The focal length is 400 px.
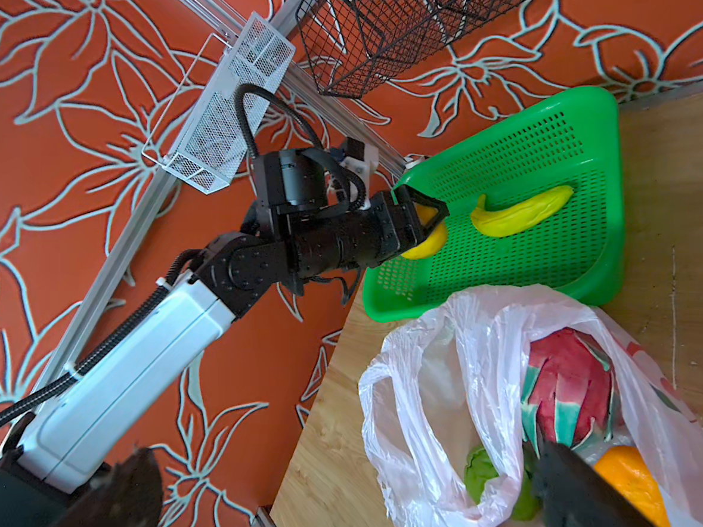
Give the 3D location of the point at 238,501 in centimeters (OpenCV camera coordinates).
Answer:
(-21.1, 41.1, 77.4)

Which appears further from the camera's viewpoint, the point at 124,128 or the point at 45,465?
the point at 124,128

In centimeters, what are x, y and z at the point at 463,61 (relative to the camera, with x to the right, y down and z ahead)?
(17.3, -29.6, 60.7)

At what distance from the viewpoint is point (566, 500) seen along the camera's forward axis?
0.285 ft

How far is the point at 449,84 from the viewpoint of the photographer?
662mm

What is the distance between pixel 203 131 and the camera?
22.22 inches

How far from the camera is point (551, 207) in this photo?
0.523 metres

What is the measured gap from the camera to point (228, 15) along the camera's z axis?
2.297 ft

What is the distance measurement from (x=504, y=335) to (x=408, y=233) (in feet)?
0.683

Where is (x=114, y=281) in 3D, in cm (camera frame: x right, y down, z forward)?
(-37.5, 2.5, 63.7)

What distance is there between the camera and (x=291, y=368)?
82.5cm

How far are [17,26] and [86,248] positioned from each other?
32.0 cm

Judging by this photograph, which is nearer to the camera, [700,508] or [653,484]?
[700,508]

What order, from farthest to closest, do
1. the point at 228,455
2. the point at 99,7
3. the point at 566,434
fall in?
the point at 228,455 > the point at 99,7 > the point at 566,434

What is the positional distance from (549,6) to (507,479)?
50.2 cm

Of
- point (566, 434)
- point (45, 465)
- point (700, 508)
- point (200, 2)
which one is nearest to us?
point (700, 508)

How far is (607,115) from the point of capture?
0.425m

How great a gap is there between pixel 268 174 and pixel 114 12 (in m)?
0.506

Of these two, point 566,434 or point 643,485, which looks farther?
point 566,434

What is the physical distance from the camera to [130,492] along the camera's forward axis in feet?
0.277

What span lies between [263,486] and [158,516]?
79.2 centimetres

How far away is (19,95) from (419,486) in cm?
71.8

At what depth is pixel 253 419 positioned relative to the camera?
2.577 feet
